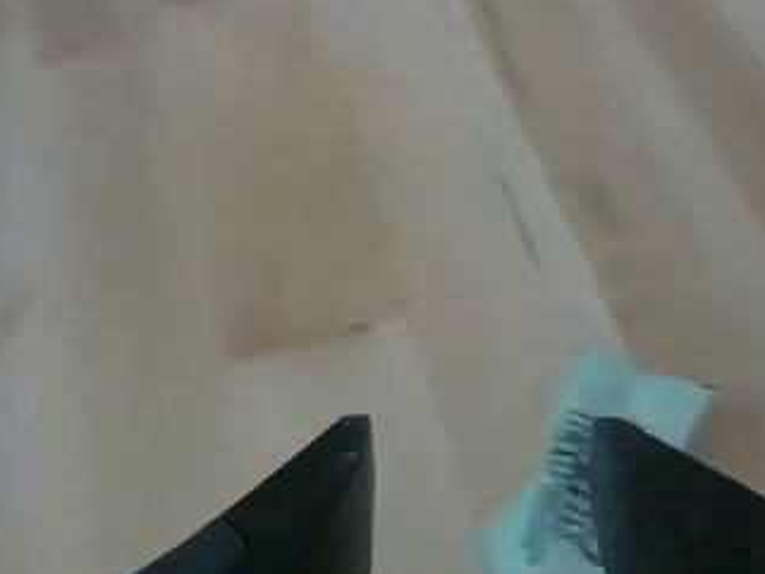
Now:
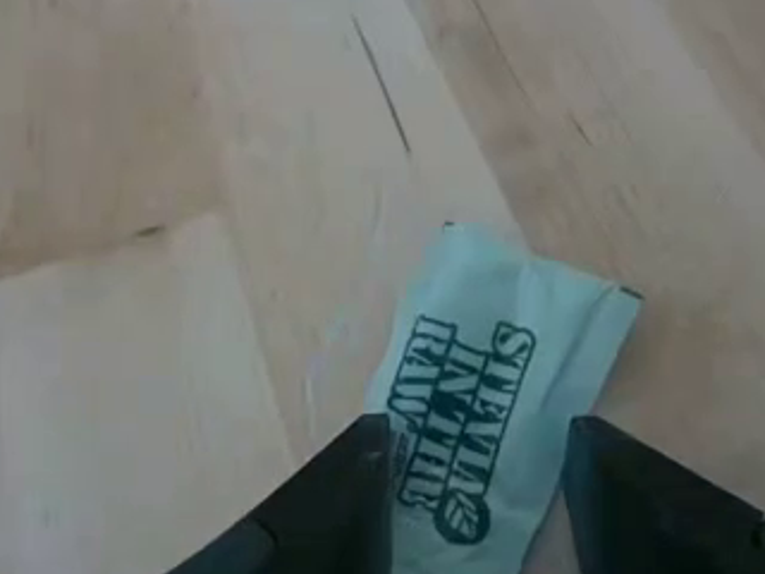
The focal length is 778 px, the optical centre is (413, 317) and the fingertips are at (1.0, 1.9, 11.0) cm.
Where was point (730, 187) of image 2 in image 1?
out of view
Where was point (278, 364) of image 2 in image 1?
[459, 436]
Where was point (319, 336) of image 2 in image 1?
[485, 414]
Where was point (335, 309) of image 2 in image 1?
[501, 399]
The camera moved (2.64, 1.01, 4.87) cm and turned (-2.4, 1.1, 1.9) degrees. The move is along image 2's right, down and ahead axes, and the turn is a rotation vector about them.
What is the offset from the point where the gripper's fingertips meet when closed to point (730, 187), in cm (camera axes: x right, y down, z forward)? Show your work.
Match in image 1: out of view, so can't triangulate
Depth by eye ≈ 12.3 cm
Right of the camera = (x - centre x) * depth / focal length = (730 - 413) * 12.3 / 778 = 5.0 cm
Down from the camera = (y - centre y) * depth / focal length = (187 - 317) * 12.3 / 778 = -2.1 cm
From the fingertips = (right, down, depth) - fingertips = (5.0, -2.1, 12.3) - (1.0, 1.9, 11.0) = (4.0, -4.0, 1.3) cm
Between the fingers? no
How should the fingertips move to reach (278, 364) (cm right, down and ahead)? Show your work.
Match in image 1: (459, 436)
Lens distortion: small
Without the rotation = (459, 436) rotated by (2.4, -1.1, -1.9) degrees = (447, 401)
Parallax in x = 447 - 278 = 169 px
Pixels from centre = 447 - 413 = 34 px
Depth = (focal length * move right - pixels from centre * move ahead) / parallax = (778 * 2.64 - 34 * 4.87) / 169 = (2053.92 - 165.58) / 169 = 1888.34 / 169 = 11.2 cm
Right of the camera = (x - centre x) * depth / focal length = (278 - 413) * 11.2 / 778 = -1.9 cm
Down from the camera = (y - centre y) * depth / focal length = (364 - 317) * 11.2 / 778 = 0.7 cm
From the fingertips = (right, down, depth) - fingertips = (-1.9, 0.7, 11.2) - (1.0, 1.9, 11.0) = (-2.9, -1.2, 0.2) cm
Between the fingers? maybe
